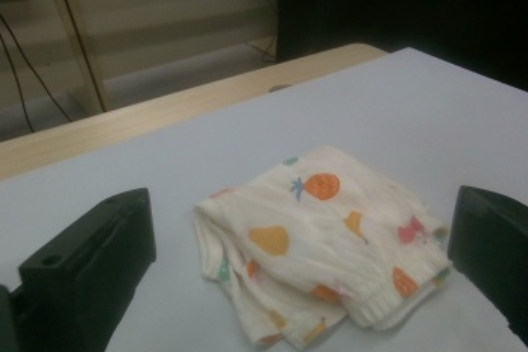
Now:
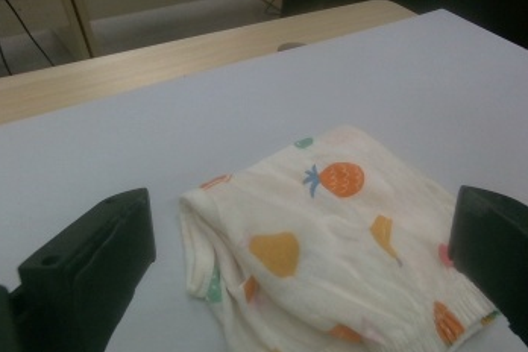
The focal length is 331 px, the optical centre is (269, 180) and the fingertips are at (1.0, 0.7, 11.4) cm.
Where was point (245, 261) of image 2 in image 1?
[246, 247]
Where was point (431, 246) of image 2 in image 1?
[392, 229]
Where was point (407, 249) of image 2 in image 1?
[373, 233]
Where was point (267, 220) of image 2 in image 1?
[263, 217]
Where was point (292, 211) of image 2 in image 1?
[282, 211]
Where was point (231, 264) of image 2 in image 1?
[236, 252]
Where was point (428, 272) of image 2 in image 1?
[389, 247]
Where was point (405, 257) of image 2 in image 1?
[371, 238]
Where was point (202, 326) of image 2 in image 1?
[215, 300]
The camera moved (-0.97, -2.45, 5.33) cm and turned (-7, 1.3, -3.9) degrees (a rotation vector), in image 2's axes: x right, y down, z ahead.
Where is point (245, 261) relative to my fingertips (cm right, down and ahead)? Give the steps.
In image 1: (246, 247)
Lens distortion: small
With the camera's turn undone = (246, 247) rotated by (7, -1.3, 3.9) degrees = (236, 204)
Parallax in y = 204 - 261 = -57 px
Pixels from centre = 204 - 180 = 24 px
Depth = (focal length × move down - pixels from centre × move ahead) / parallax = (331 × (-2.45) - 24 × 5.33) / (-57) = (-810.95 - 127.92) / (-57) = -938.87 / (-57) = 16.5 cm
Right of the camera = (x - centre x) × depth / focal length = (245 - 269) × 16.5 / 331 = -1.2 cm
Down from the camera = (y - centre y) × depth / focal length = (261 - 180) × 16.5 / 331 = 4.0 cm
From the fingertips = (right, down, depth) - fingertips = (-1.2, 4.0, 16.5) - (1.0, 0.7, 11.4) = (-2.2, 3.3, 5.1) cm
Would closing now pinch that exact spot? no
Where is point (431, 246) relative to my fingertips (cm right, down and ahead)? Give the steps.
In image 1: (392, 229)
Lens distortion: small
With the camera's turn undone = (392, 229) rotated by (7, -1.3, 3.9) degrees = (380, 196)
Parallax in x = 380 - 431 = -51 px
Pixels from centre = 380 - 269 = 111 px
Depth = (focal length × move right - pixels from centre × move ahead) / parallax = (331 × (-0.97) - 111 × 5.33) / (-51) = (-321.07 - 591.63) / (-51) = -912.7 / (-51) = 17.9 cm
Right of the camera = (x - centre x) × depth / focal length = (431 - 269) × 17.9 / 331 = 8.8 cm
Down from the camera = (y - centre y) × depth / focal length = (246 - 180) × 17.9 / 331 = 3.6 cm
From the fingertips = (right, down, depth) - fingertips = (8.8, 3.6, 17.9) - (1.0, 0.7, 11.4) = (7.8, 2.9, 6.5) cm
Would closing now pinch that exact spot? no
